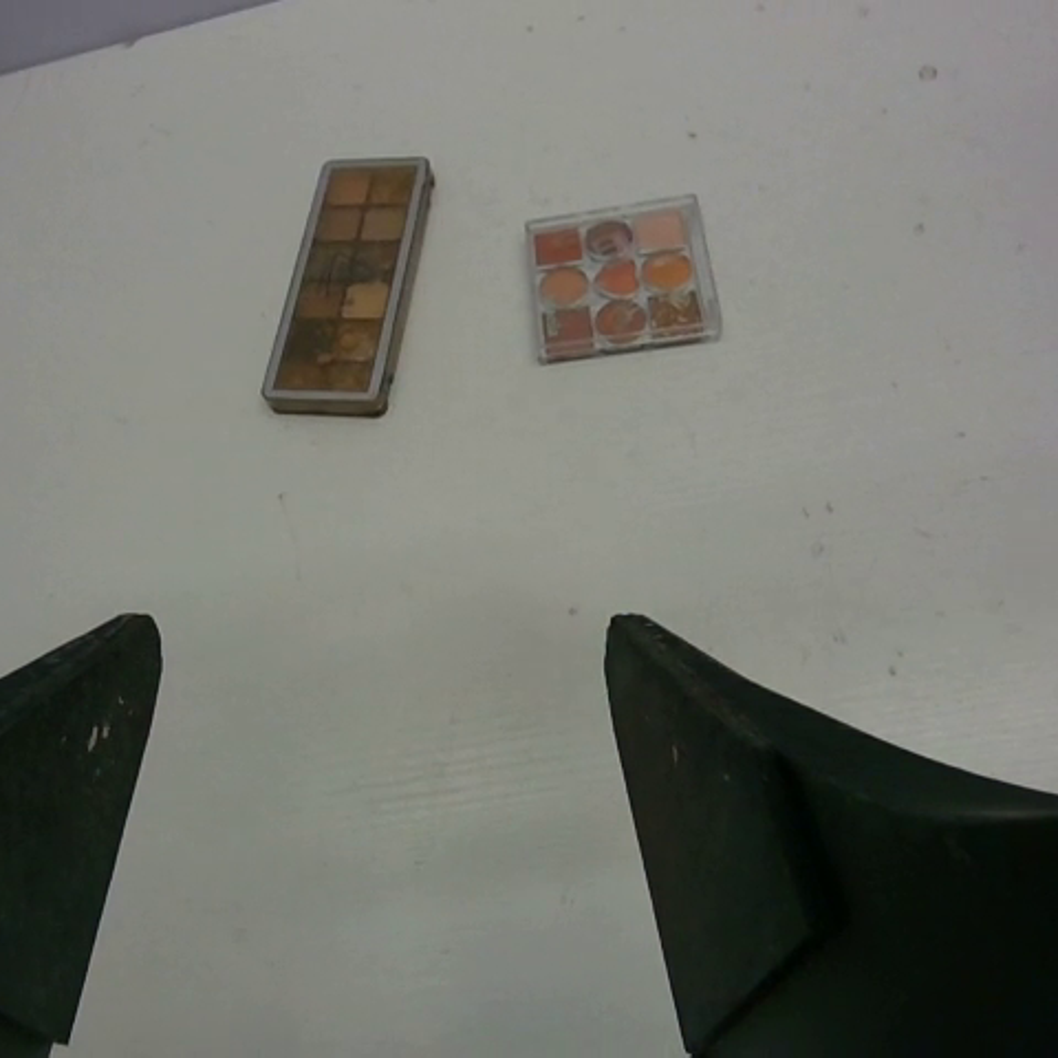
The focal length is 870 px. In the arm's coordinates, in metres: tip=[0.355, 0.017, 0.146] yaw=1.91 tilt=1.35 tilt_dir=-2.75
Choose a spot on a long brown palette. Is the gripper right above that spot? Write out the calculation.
Long brown palette: pixel (347, 283)
Spot straight below the gripper: (495, 790)
Offset right in the picture ≈ -0.051 m
Offset up in the picture ≈ 0.210 m
Picture right, in the arm's axes = (cos(yaw), sin(yaw)) = (cos(1.91), sin(1.91)) = (-0.333, 0.943)
Picture up, in the arm's axes = (-sin(yaw), cos(yaw)) = (-0.943, -0.333)
Move = offset right × picture right + offset up × picture up = -0.051 × (-0.333, 0.943) + 0.210 × (-0.943, -0.333) = (-0.181, -0.118) m
Goal = tip + move = (0.355, 0.017) + (-0.181, -0.118) = (0.174, -0.101) m
Distance to move = √((-0.181)² + (-0.118)²) = 0.216 m
Lined up (within 0.02 m)? 0.216 ≥ 0.02, so no
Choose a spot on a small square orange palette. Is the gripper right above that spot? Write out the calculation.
Small square orange palette: pixel (622, 281)
Spot straight below the gripper: (495, 790)
Offset right in the picture ≈ 0.062 m
Offset up in the picture ≈ 0.193 m
Picture right, in the arm's axes = (cos(yaw), sin(yaw)) = (cos(1.91), sin(1.91)) = (-0.333, 0.943)
Picture up, in the arm's axes = (-sin(yaw), cos(yaw)) = (-0.943, -0.333)
Move = offset right × picture right + offset up × picture up = 0.062 × (-0.333, 0.943) + 0.193 × (-0.943, -0.333) = (-0.203, -0.006) m
Goal = tip + move = (0.355, 0.017) + (-0.203, -0.006) = (0.152, 0.011) m
Distance to move = √((-0.203)² + (-0.006)²) = 0.203 m
Lined up (within 0.02 m)? 0.203 ≥ 0.02, so no
